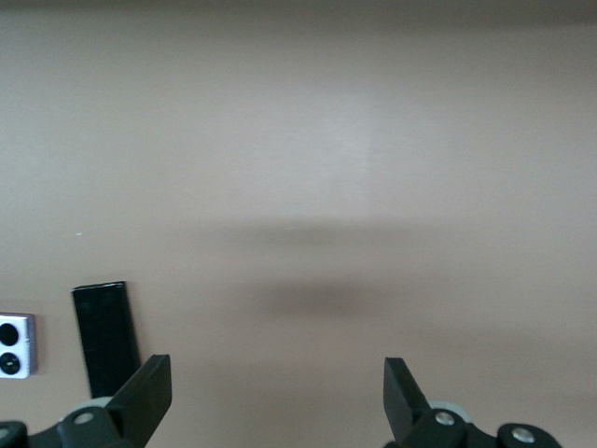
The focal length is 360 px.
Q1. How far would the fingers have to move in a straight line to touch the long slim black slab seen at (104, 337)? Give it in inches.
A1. 16.0 in

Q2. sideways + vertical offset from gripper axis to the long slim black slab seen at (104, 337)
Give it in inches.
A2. left 9.9 in, then down 4.3 in

